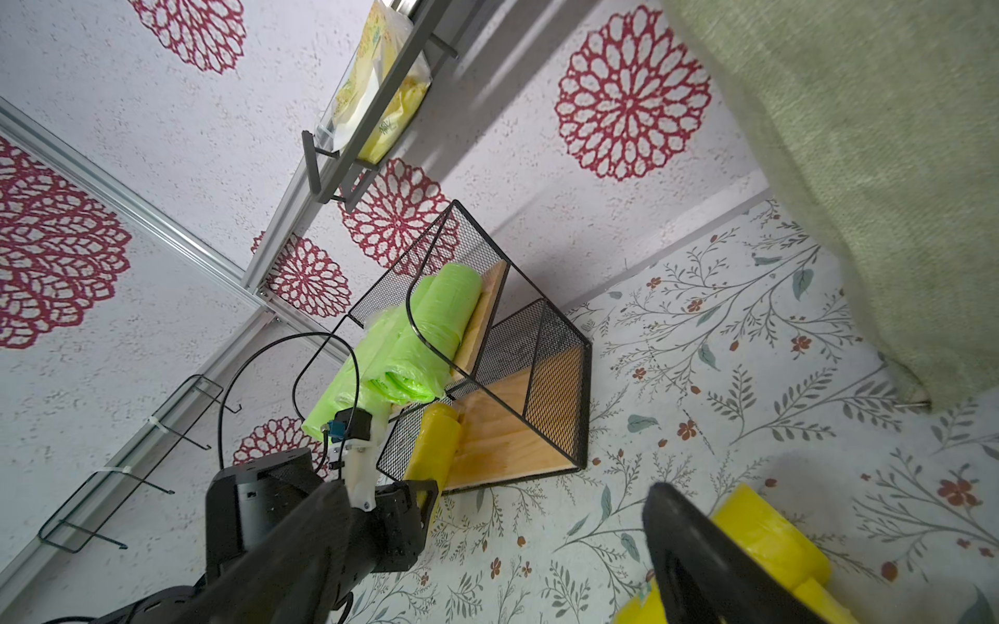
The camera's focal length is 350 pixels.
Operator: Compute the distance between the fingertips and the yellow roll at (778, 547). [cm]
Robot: 19.1 cm
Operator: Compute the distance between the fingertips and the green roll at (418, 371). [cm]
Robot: 21.8 cm
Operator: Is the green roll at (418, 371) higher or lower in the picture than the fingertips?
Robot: higher
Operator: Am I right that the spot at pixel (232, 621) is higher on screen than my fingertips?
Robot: no
